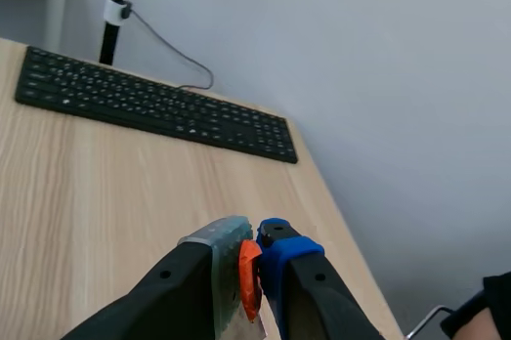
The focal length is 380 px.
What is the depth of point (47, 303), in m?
0.336
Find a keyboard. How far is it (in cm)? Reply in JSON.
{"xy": [56, 83], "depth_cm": 50.5}
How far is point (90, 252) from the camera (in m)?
0.388
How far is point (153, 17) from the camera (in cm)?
76.7
